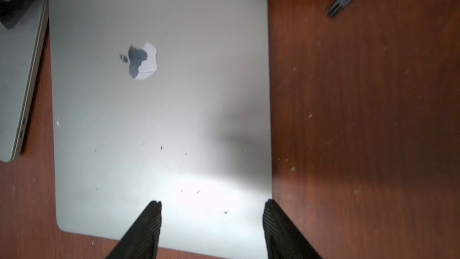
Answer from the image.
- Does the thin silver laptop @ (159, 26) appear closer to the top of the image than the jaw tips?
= yes
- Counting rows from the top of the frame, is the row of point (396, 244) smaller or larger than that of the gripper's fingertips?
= larger
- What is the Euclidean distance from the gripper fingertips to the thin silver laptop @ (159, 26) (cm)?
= 14.7
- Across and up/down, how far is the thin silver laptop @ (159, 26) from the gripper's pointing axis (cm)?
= left: 5.3, up: 7.5
